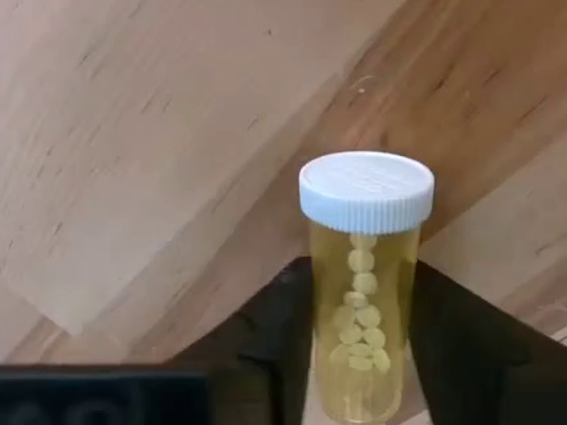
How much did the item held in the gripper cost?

The photo doesn't show what it cost, so I can't tell.

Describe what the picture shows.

A gripper with dark fingers holds a see-through yellow pill bottle with a white cap and pale round tablets inside, above a wooden surface.

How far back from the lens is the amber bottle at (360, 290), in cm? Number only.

9.1

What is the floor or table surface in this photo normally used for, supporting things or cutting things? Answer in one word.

Supporting

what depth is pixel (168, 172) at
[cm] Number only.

11.1

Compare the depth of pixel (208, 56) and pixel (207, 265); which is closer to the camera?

pixel (208, 56)

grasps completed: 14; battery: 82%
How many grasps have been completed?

14 grasps

